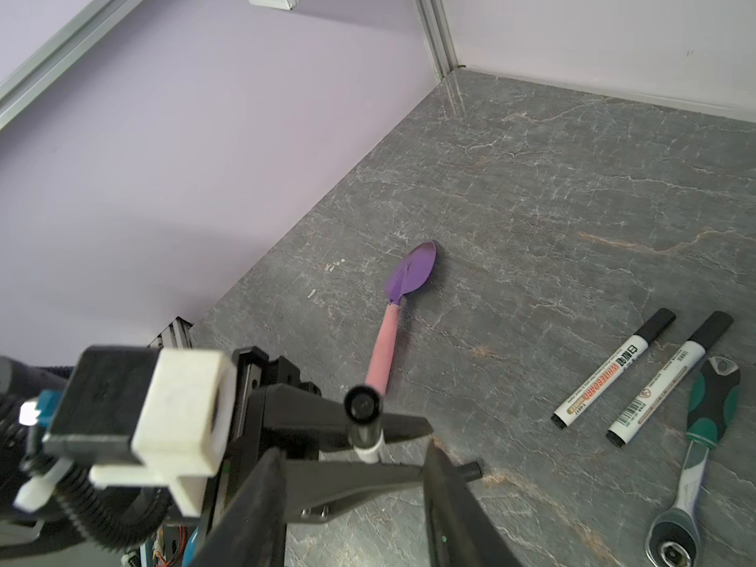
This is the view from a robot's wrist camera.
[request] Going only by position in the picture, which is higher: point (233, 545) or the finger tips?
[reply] The finger tips are higher in the picture.
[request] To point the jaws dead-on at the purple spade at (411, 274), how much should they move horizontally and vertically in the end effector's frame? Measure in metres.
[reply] Move 0.076 m to the right and 0.116 m down.
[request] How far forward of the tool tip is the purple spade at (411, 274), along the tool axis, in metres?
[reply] The purple spade at (411, 274) is 0.339 m ahead.
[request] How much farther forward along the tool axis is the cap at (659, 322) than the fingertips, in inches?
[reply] Roughly 7.8 in.
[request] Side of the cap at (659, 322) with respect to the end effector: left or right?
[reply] For the cap at (659, 322), it's right.
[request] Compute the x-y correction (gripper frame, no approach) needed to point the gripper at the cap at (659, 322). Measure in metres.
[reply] The in-plane displacement from the gripper axis to the cap at (659, 322) amounts to 0.271 m to the right and 0.089 m down.
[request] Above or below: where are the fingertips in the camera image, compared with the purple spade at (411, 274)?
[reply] In the camera image, the fingertips are below the purple spade at (411, 274).
